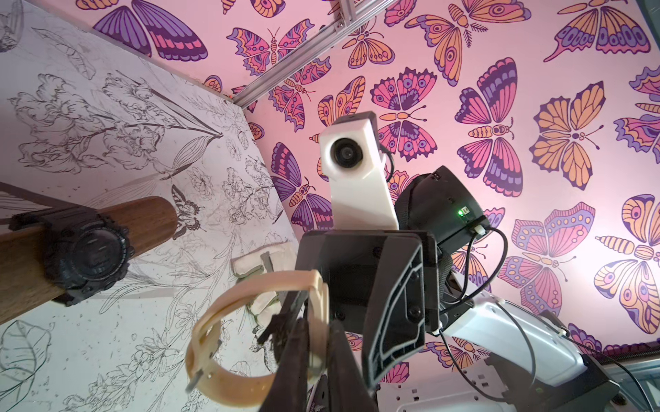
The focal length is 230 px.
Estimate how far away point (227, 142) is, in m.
0.58
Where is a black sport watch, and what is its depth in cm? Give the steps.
Pixel: (88, 251)
Edge pixels: (56, 209), (106, 289)
Size in pixels = √((106 − 56)² + (289 − 209)²) = 94 px
Physical size ≈ 6.7 cm
Distance from the camera = focal length × physical size ÷ size in pixels = 230 × 6.7 ÷ 94 = 16.4 cm
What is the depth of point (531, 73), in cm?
54.2
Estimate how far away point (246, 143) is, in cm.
67.1
